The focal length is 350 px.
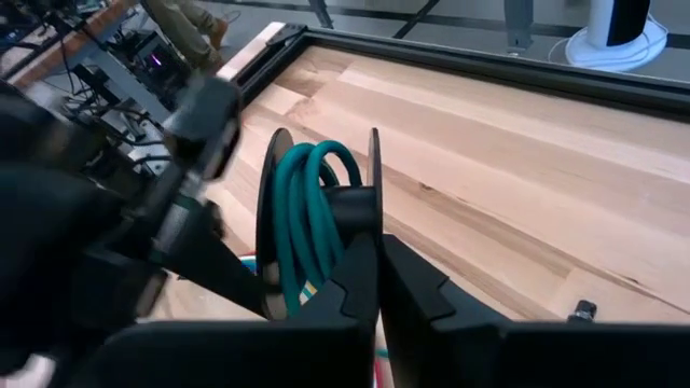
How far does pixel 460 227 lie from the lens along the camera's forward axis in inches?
11.57

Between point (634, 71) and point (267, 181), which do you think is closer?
point (267, 181)

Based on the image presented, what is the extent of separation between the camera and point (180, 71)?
228.6 centimetres

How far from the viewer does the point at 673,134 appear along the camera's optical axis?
0.263 metres

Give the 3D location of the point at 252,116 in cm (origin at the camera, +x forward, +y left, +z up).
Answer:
(54.0, 14.1, 11.5)

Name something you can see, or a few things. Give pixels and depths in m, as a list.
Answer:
- black spool (356, 209): 0.114 m

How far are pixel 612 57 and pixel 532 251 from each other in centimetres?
138.0

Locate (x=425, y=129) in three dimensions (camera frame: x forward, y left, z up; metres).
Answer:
(0.374, -0.087, 0.066)

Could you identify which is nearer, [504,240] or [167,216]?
[167,216]

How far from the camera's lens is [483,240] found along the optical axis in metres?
0.279

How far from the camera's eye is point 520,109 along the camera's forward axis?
337 mm

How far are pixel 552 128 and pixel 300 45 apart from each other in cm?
42.3

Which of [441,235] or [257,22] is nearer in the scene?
[441,235]

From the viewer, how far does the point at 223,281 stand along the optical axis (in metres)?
0.132

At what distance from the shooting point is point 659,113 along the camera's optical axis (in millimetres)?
276

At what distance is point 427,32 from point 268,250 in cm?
203.2

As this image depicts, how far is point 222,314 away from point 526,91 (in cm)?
37.4

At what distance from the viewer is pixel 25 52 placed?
62.56 inches
